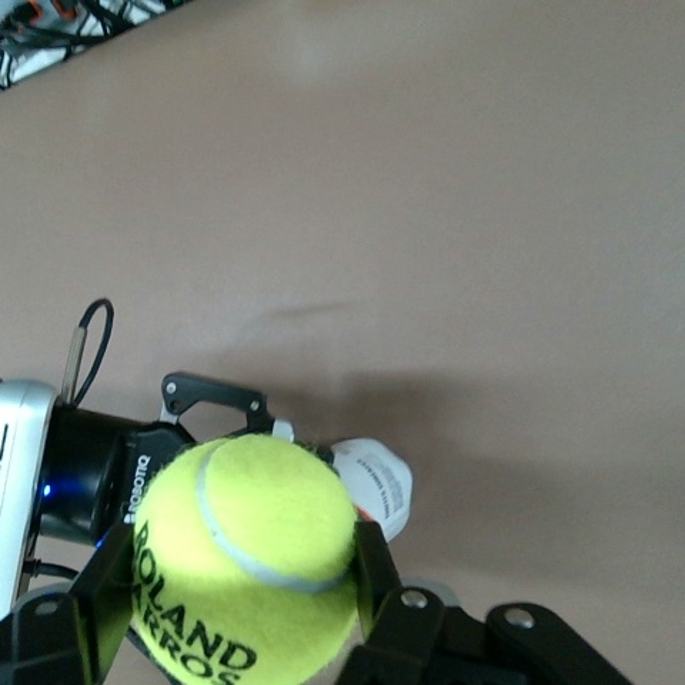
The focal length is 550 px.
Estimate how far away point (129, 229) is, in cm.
52.9
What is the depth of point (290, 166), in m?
0.442
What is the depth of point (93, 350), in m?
0.551
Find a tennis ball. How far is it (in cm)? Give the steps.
Location: (244, 600)
Endpoints: (134, 560), (350, 560)
Size in the image = 350 − 134 = 216 px
Real size ≈ 5.3 cm
Distance from the camera = focal length × real size / size in the image = 550 × 5.3 / 216 = 13.5 cm
